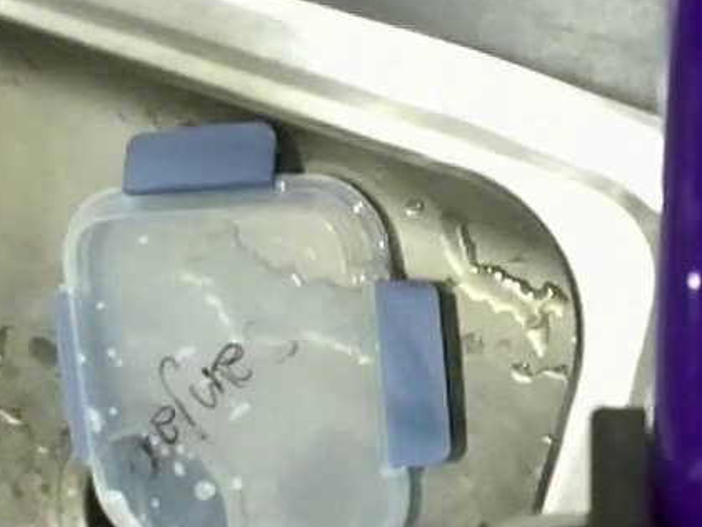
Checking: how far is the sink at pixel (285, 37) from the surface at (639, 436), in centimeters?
They're about 26.3 cm apart.
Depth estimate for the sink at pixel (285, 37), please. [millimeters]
Roughly 389 mm.
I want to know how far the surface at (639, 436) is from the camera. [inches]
It's 5.8 in away.
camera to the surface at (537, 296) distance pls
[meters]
0.489 m or so.
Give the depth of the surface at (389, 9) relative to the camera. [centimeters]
That's 37.7 cm.
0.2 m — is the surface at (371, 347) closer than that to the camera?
No.
